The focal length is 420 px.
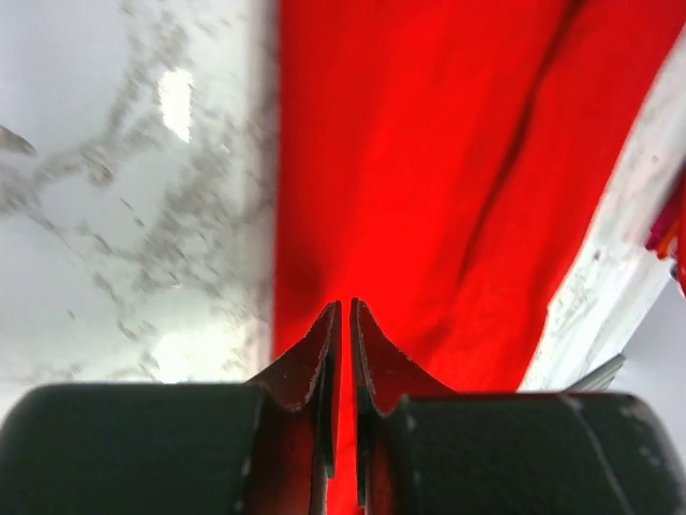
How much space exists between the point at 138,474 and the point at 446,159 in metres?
0.165

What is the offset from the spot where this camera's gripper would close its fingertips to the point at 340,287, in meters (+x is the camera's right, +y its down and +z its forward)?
(-0.002, -0.007, 0.022)

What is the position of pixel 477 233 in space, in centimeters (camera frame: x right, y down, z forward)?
(6.6, -1.3, 21.7)

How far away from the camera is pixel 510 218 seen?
0.749 feet

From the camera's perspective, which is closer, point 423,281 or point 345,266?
point 345,266

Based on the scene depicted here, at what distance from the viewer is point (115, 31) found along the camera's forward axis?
90 mm

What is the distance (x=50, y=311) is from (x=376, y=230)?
0.110 m

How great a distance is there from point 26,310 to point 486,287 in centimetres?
21.3

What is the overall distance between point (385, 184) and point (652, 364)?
76.8cm

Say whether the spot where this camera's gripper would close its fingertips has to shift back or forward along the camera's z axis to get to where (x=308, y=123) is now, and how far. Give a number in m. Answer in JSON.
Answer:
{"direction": "back", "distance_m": 0.021}

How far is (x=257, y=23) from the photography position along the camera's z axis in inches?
4.16

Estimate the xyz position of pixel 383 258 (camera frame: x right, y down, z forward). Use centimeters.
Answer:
(1.5, -0.1, 17.9)

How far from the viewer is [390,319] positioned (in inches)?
7.93

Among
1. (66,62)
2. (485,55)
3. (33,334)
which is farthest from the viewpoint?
(485,55)

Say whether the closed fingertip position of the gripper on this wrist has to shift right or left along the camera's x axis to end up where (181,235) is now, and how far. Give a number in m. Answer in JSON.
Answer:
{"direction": "left", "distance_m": 0.047}

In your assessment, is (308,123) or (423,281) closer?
(308,123)

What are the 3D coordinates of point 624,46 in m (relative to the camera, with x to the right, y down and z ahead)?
(0.143, -0.110, 0.216)

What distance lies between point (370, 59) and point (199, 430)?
12.6 centimetres

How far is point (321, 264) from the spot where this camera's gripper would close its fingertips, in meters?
0.021

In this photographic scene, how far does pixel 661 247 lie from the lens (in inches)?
16.40

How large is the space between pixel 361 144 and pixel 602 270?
13.44 inches

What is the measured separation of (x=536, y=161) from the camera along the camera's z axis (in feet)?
0.715

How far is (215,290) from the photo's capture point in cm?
13.9

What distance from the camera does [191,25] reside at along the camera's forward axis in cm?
9.7

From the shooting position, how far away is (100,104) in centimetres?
9.5

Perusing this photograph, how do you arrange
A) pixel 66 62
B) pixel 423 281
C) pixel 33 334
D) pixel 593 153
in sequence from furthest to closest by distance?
pixel 593 153 > pixel 423 281 > pixel 33 334 > pixel 66 62

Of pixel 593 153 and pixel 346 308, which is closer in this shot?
pixel 346 308
